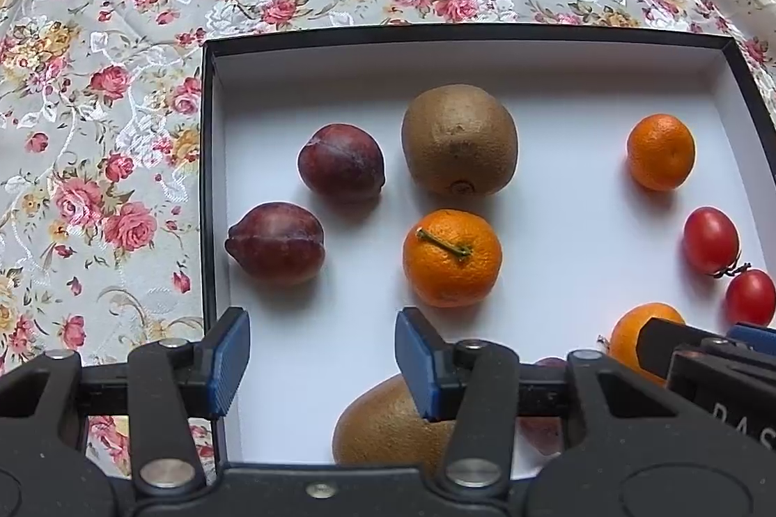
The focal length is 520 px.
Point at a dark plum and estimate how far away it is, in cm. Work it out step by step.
Position in the image: (274, 242)
Edges: (249, 211), (312, 277)
Apparent span = √((312 - 249)² + (277 - 211)²) = 91 px
Actual span ≈ 3.9 cm
Distance from the camera = focal length × actual span / apparent span = 520 × 3.9 / 91 = 22.3 cm
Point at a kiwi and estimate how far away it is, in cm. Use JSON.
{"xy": [459, 135], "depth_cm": 21.3}
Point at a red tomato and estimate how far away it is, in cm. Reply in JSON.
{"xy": [710, 242], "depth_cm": 21.6}
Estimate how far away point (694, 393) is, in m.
0.10
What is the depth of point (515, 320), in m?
0.23
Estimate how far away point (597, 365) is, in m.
0.08
